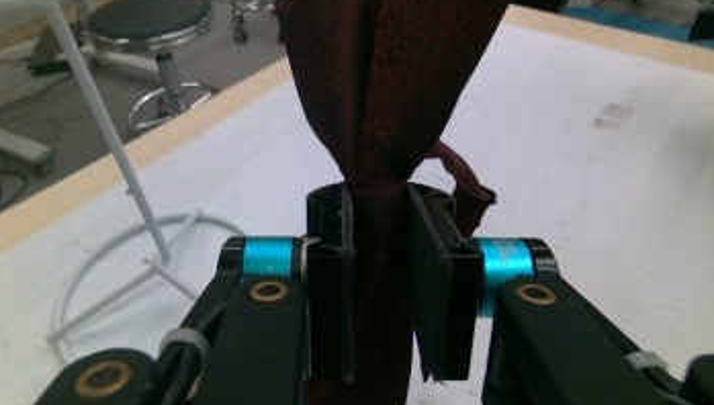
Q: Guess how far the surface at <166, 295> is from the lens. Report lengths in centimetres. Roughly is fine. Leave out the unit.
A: 29
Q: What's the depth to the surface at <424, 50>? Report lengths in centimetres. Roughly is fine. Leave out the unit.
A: 9
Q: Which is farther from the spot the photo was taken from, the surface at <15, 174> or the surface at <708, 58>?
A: surface at <15, 174>
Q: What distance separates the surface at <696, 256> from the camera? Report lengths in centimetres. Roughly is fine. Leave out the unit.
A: 31
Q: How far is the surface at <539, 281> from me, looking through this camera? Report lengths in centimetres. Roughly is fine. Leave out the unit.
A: 7
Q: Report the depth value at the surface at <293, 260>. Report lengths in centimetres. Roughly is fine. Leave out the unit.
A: 8
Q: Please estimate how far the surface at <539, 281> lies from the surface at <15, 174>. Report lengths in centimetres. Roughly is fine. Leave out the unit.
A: 176
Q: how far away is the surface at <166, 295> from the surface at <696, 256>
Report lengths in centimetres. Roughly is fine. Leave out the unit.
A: 36
